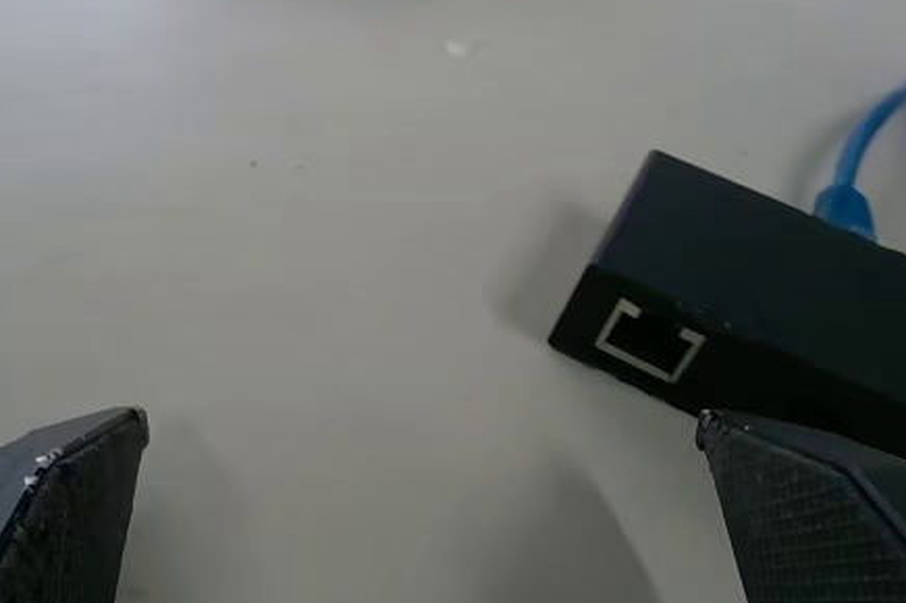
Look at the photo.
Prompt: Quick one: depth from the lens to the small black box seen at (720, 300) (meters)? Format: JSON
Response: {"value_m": 0.126}

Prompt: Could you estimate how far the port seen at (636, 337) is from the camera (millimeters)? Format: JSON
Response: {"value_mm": 132}

